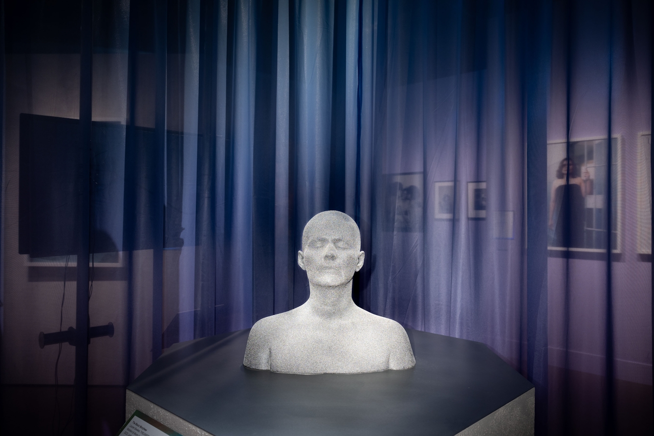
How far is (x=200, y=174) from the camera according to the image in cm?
188

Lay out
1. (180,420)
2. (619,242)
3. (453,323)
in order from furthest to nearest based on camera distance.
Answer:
(453,323)
(619,242)
(180,420)

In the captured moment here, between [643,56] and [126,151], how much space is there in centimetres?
207

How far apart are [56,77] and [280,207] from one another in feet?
3.59

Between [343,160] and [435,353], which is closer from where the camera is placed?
[435,353]

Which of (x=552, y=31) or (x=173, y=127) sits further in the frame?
(x=173, y=127)

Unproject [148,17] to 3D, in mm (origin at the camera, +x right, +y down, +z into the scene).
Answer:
(-803, -904, 1770)

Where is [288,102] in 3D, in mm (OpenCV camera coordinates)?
(-198, -598, 2029)

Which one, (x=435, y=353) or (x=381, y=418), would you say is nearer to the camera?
(x=381, y=418)

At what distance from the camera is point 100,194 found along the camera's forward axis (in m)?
1.69

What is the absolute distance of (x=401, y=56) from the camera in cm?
187

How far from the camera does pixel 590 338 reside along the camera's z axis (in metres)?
1.51

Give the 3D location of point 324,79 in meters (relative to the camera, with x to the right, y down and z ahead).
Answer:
(-0.01, -0.71, 2.03)

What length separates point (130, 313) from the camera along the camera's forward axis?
1.72 metres

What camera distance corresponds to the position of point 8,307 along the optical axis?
62.1 inches

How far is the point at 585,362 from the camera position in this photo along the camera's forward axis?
1.51 metres

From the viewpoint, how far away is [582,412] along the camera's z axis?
59.1 inches

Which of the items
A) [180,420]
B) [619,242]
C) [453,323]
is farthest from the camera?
[453,323]

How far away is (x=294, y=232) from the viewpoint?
202 cm

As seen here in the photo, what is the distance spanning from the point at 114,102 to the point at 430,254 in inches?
61.4

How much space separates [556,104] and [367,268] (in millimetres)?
1085

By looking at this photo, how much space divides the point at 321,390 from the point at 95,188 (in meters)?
1.27

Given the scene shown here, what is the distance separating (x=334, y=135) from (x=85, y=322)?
1.42 m
